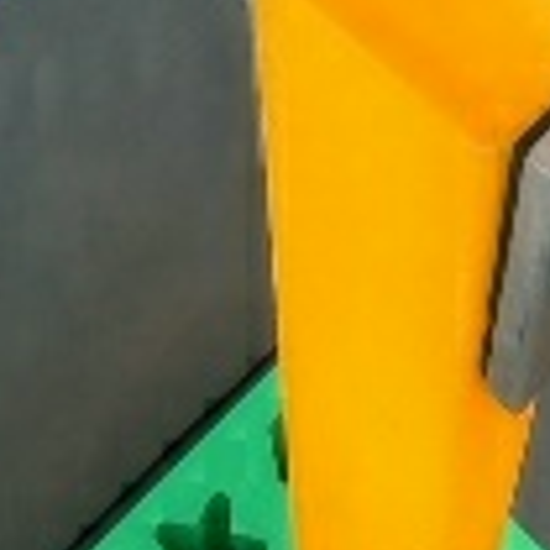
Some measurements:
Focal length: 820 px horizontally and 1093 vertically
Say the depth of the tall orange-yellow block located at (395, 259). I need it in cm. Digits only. 14.2
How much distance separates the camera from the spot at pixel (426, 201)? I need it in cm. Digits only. 12.8
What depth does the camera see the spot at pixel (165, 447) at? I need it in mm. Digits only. 490
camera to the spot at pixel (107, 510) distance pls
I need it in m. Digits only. 0.480
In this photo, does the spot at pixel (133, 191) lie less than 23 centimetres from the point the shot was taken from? no
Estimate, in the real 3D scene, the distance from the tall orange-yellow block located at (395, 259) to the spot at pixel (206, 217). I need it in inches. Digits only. 14.4
